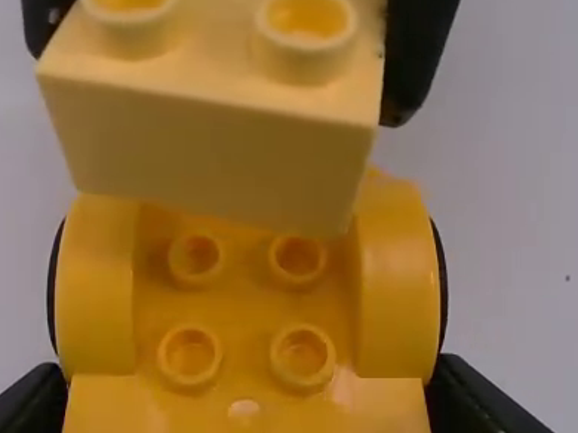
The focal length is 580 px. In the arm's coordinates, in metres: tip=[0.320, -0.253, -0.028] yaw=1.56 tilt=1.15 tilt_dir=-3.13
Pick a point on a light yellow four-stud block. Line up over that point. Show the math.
Light yellow four-stud block: at (217, 116)
Going straight down, the gripper lands at: (246, 392)
Offset right in the picture ~ 0.001 m
Offset up in the picture ~ 0.005 m
Picture right, in the arm's axes = (cos(yaw), sin(yaw)) = (cos(1.56), sin(1.56)) = (0.011, 1.000)
Picture up, in the arm's axes = (-sin(yaw), cos(yaw)) = (-1.000, 0.011)
Move = offset right * picture right + offset up * picture up = 0.001 * (0.011, 1.000) + 0.005 * (-1.000, 0.011) = (-0.005, 0.001) m
New position = tip + move = (0.320, -0.253) + (-0.005, 0.001) = (0.315, -0.252) m
Distance to move = sqrt((-0.005)**2 + 0.001**2) = 0.005 m
Lined up before the move (within 0.02 m)? 0.005 < 0.02, so yes
